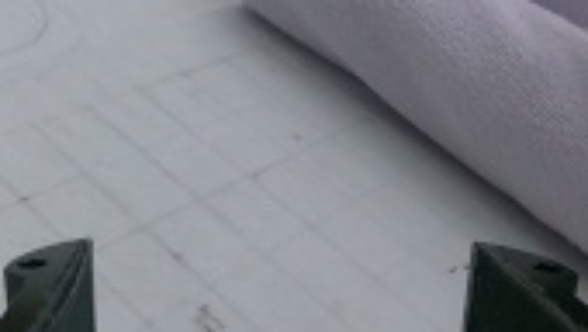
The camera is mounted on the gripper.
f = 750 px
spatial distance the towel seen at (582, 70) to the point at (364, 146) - 6.4 cm
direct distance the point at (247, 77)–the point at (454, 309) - 10.6 cm
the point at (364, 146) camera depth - 24.4 cm
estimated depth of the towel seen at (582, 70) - 22.5 cm
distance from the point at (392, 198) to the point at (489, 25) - 5.9 cm
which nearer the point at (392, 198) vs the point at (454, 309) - the point at (454, 309)
